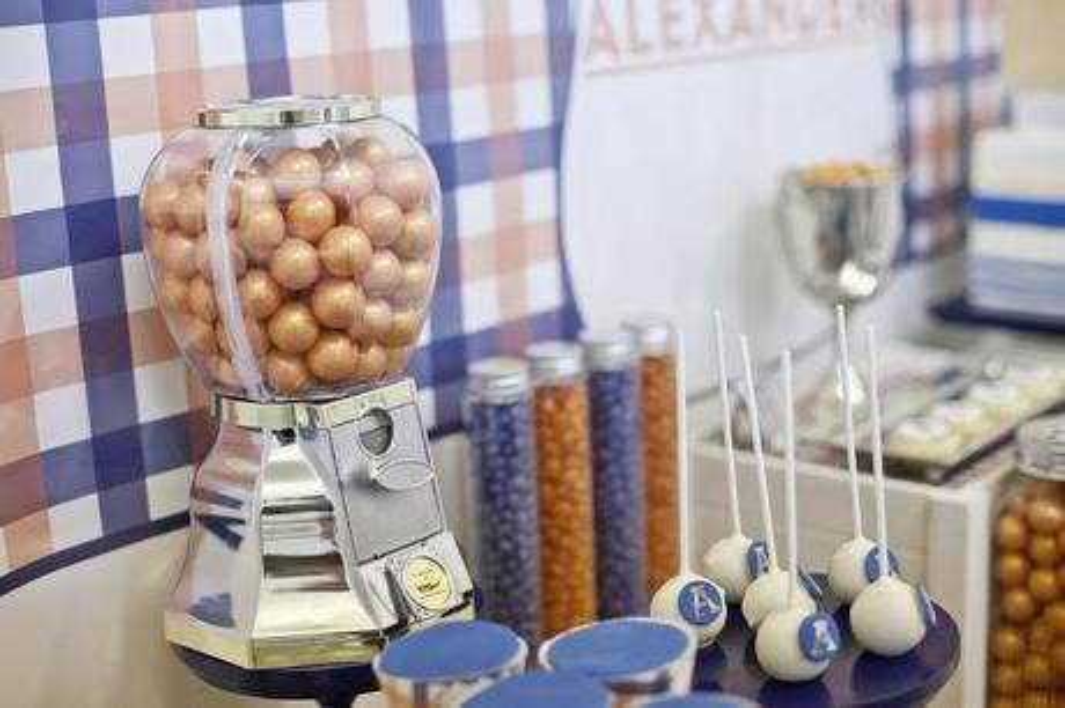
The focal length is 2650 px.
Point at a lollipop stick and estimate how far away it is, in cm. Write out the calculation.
Location: (878, 447)
Endpoints: (871, 327), (885, 577)
Size in the image = √((885 - 871)² + (577 - 327)²) = 250 px
Real size ≈ 12.3 cm
Distance from the camera = focal length · real size / size in the image = 2650 · 12.3 / 250 = 130.4 cm
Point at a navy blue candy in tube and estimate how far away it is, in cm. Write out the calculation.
Location: (617, 473)
Endpoints: (610, 332), (623, 616)
Size in the image = √((623 - 610)² + (616 - 332)²) = 284 px
Real size ≈ 16.5 cm
Distance from the camera = focal length · real size / size in the image = 2650 · 16.5 / 284 = 154.0 cm
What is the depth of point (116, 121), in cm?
131.9
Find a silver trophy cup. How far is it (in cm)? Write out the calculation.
Location: (841, 246)
Endpoints: (836, 406), (841, 181)
Size in the image = √((841 - 836)² + (406 - 181)²) = 225 px
Real size ≈ 14.5 cm
Distance from the camera = focal length · real size / size in the image = 2650 · 14.5 / 225 = 170.8 cm
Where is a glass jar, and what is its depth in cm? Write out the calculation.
Location: (292, 244)
Endpoints: (292, 98), (292, 396)
Size in the image = 396 - 98 = 298 px
Real size ≈ 14.2 cm
Distance from the camera = focal length · real size / size in the image = 2650 · 14.2 / 298 = 126.3 cm
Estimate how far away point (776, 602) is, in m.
1.270
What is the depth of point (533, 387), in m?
1.502
